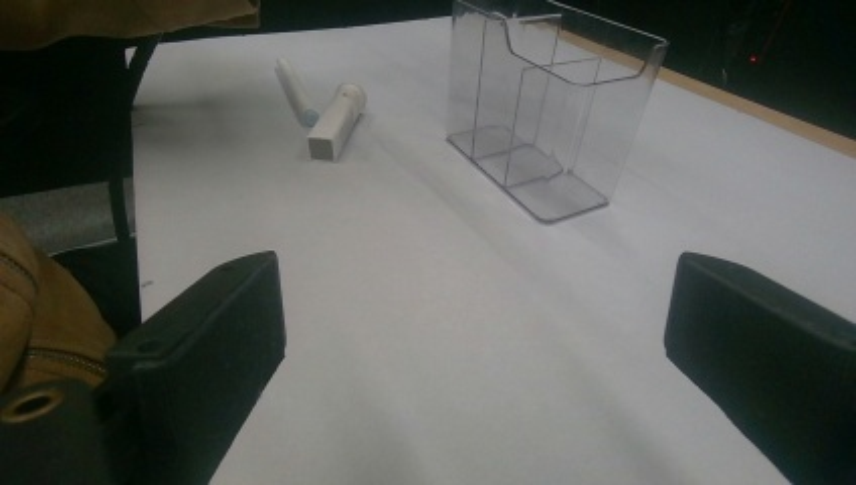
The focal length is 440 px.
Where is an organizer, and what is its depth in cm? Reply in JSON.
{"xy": [542, 124], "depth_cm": 24.1}
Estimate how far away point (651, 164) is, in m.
0.333
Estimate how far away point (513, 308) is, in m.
0.217
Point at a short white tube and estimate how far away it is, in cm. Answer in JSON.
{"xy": [332, 132], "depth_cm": 31.0}
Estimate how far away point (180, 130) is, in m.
0.342
